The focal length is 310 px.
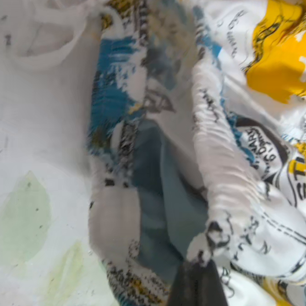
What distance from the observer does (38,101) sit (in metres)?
0.185

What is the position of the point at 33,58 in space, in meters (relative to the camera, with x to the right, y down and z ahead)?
(-0.066, -0.051, 0.180)

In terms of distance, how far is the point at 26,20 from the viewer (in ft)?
0.577

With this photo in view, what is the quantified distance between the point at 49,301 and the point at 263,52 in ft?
0.683

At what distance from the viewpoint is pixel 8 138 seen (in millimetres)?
183

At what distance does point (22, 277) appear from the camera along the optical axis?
7.75 inches

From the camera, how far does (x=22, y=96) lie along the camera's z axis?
182 mm

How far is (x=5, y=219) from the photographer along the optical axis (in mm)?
189

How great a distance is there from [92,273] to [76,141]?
3.08 inches

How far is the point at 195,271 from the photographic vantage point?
0.091 metres

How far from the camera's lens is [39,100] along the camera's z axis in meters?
0.185

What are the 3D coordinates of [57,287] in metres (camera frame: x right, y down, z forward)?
(-0.054, 0.071, 0.205)

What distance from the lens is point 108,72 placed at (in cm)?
17.9

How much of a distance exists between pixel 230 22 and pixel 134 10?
6.8cm

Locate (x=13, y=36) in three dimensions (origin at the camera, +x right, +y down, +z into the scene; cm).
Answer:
(-7.5, -6.1, 17.5)
